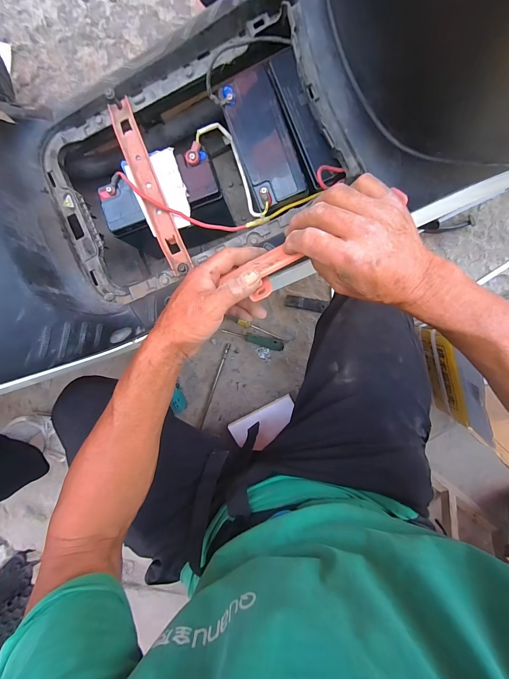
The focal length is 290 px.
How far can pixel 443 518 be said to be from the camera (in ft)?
2.222

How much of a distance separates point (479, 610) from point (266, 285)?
12.10 inches

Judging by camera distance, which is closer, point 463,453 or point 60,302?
point 60,302

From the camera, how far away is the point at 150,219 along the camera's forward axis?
0.411 meters

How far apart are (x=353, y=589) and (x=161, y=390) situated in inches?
9.76

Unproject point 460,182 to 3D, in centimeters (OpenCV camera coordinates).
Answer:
(25.3, -19.4, 35.5)

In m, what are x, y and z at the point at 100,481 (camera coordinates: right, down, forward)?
(-0.159, 0.147, 0.298)

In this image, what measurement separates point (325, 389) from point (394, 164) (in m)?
0.323

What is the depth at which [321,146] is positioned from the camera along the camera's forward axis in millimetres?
384

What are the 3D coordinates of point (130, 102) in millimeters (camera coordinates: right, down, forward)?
(-180, -343, 418)

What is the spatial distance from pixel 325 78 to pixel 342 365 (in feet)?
1.240

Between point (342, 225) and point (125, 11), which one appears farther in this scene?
point (125, 11)

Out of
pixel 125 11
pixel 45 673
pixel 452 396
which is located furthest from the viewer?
pixel 125 11

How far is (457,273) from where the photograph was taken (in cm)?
25.9

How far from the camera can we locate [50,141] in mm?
437

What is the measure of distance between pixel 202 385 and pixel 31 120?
60.0 cm

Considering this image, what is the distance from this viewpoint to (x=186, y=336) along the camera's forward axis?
29.2 cm

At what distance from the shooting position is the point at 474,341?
0.837 feet

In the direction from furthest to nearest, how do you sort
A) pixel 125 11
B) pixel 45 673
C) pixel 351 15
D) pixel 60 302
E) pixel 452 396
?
pixel 125 11, pixel 452 396, pixel 60 302, pixel 351 15, pixel 45 673

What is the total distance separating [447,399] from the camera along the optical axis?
0.571 m

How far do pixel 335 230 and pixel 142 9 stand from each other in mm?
931

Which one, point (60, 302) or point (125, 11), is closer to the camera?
point (60, 302)

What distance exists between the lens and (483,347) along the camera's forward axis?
25.3 cm
